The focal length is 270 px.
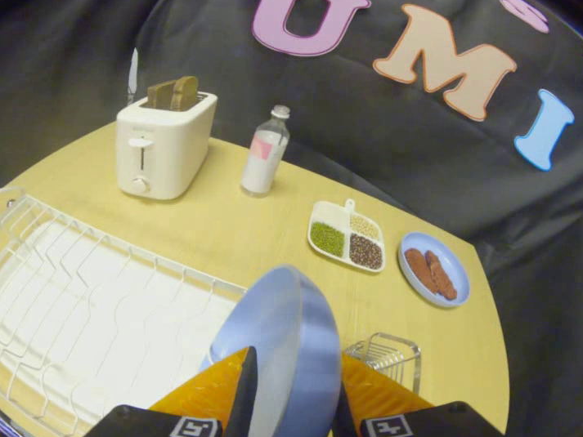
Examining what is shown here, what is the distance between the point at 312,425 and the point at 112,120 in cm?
100.9

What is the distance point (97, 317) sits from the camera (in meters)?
0.229

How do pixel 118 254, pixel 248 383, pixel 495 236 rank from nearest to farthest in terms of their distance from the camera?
pixel 248 383, pixel 118 254, pixel 495 236

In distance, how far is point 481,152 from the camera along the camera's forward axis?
0.626 m

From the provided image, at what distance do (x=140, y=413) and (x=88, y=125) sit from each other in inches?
35.44

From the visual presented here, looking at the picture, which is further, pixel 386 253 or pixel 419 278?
pixel 386 253

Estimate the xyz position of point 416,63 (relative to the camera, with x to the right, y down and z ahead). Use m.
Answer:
(0.326, -0.490, 0.539)

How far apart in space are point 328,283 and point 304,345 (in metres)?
0.328

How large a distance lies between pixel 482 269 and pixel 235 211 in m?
0.713

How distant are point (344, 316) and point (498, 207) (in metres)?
0.712

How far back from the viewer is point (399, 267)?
0.500 meters

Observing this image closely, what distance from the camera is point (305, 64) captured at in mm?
629

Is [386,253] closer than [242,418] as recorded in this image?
No

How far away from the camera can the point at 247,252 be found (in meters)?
0.414

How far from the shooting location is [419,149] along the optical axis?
2.298 ft

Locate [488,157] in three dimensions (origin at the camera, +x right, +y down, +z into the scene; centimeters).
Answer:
(58.4, -23.2, 62.4)

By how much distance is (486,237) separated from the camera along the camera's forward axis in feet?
2.487

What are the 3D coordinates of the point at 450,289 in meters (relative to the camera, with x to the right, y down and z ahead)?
(0.335, 0.161, 0.469)

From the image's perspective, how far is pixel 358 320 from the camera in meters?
0.369

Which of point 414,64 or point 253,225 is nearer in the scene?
point 253,225

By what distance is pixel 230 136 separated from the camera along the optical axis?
0.843 meters

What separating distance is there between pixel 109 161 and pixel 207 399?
1.986 ft

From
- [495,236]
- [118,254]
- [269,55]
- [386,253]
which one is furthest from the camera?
[495,236]
